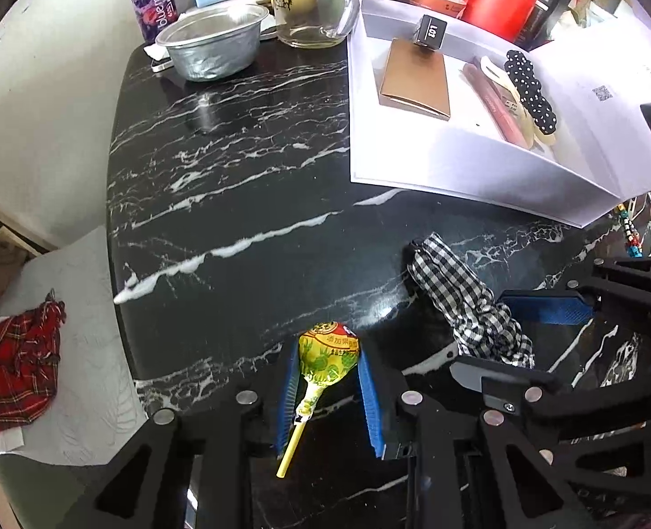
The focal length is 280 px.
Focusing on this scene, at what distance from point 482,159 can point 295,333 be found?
136 mm

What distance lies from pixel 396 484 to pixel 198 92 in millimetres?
309

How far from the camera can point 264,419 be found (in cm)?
7.0

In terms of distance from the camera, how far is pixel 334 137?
0.171m

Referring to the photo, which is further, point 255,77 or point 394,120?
point 255,77

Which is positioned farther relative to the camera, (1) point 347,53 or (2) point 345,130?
(1) point 347,53

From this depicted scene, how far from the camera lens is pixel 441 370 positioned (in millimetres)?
128

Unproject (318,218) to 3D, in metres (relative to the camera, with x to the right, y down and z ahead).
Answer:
(-0.004, -0.025, 0.150)

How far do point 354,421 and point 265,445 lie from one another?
6.8 cm

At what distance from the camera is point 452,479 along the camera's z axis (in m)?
0.043

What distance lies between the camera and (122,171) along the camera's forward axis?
0.506 feet

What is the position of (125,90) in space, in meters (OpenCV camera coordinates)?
(-0.212, -0.188, 0.190)

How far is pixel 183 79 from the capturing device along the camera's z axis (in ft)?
0.628

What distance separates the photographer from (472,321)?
114mm

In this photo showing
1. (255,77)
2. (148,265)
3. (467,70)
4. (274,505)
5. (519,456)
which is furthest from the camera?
(467,70)

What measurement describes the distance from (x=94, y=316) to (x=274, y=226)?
478 mm

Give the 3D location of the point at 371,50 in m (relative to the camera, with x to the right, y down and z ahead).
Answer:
(0.046, -0.217, 0.214)

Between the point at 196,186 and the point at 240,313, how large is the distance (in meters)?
0.085

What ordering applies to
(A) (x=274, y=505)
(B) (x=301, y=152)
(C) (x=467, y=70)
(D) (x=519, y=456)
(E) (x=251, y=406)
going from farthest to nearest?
1. (C) (x=467, y=70)
2. (B) (x=301, y=152)
3. (A) (x=274, y=505)
4. (E) (x=251, y=406)
5. (D) (x=519, y=456)

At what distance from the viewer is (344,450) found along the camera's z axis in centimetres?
11.2

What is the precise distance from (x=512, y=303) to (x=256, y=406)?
0.138 meters

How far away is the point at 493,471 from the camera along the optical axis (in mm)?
43

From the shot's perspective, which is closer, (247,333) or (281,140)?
(247,333)
